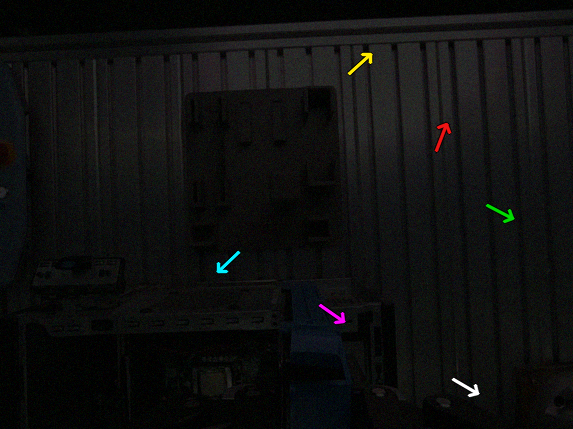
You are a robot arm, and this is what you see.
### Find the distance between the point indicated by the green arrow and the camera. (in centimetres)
48.5

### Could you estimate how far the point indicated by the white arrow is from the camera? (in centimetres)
47.9

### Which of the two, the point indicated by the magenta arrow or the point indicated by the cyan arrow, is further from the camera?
point indicated by the cyan arrow

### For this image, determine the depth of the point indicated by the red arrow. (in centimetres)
48.8

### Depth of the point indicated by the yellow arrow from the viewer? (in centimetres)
49.0

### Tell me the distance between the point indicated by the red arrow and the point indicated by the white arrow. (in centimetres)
37.3

